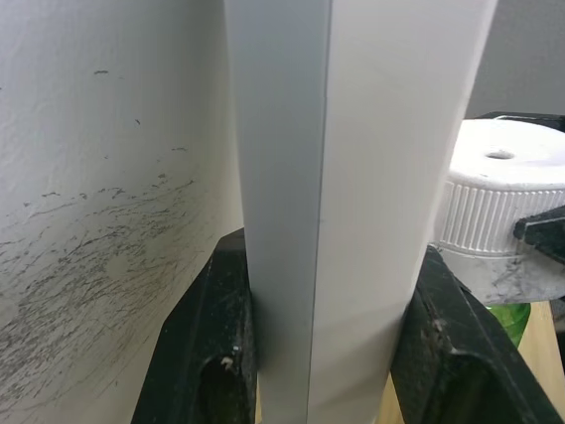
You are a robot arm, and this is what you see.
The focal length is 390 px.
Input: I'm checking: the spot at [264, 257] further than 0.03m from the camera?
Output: yes
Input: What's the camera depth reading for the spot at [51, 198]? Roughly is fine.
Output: 0.09m
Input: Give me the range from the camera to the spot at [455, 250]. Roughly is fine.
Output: 0.11m
